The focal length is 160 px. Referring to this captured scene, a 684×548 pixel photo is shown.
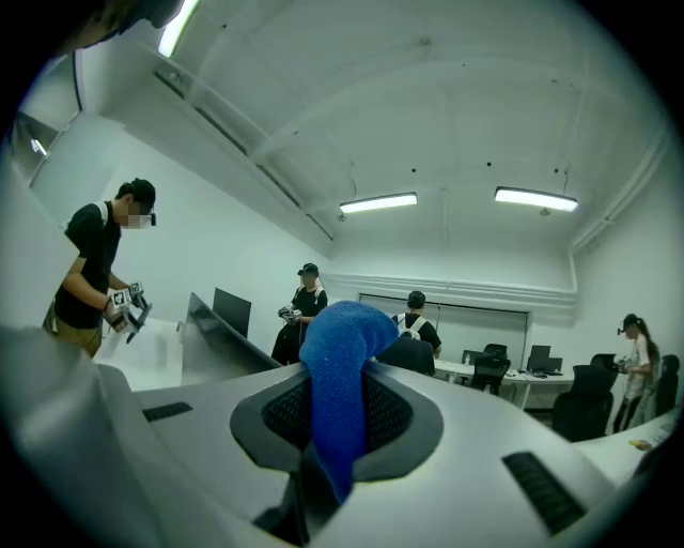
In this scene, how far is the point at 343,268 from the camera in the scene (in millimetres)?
4040

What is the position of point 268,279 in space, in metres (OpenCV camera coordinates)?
(-1.291, 0.037, 2.727)

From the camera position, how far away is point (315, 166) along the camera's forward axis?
96.00 inches

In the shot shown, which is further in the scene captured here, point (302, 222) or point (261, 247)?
point (302, 222)

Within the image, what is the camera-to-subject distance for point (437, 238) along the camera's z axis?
3004 mm

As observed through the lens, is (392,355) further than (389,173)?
No

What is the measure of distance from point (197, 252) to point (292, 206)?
2068 millimetres

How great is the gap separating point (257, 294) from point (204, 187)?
1842 millimetres

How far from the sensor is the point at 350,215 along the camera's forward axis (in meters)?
3.550

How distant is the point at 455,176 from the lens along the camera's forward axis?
1870 mm

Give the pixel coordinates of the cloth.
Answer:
(339, 369)

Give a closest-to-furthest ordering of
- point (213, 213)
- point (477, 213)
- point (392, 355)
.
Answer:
point (392, 355) → point (213, 213) → point (477, 213)

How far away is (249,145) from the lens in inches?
85.01

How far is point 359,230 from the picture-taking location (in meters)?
3.947

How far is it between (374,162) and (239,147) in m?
2.343

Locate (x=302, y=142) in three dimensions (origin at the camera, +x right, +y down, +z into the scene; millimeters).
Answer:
(-591, -2070, 2023)

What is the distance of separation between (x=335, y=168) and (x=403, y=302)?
2.960 metres

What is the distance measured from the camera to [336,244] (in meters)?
4.319
